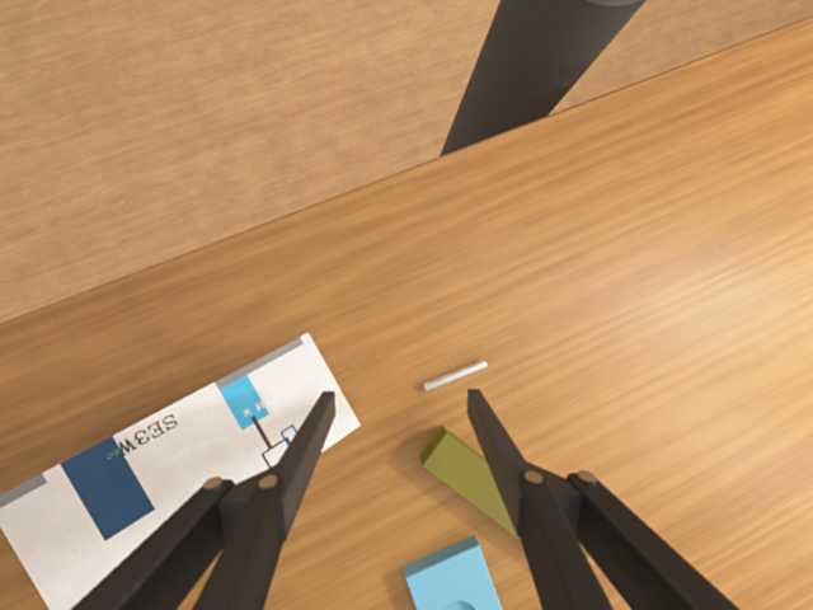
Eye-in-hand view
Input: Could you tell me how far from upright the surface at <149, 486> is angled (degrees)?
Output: 73°
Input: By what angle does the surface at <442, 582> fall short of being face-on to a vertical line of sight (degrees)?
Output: 0°
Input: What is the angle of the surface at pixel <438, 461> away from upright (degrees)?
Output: 90°
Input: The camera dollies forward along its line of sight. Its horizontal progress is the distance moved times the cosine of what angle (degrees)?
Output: 84°
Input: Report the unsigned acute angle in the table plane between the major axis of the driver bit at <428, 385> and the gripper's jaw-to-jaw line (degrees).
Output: 20°
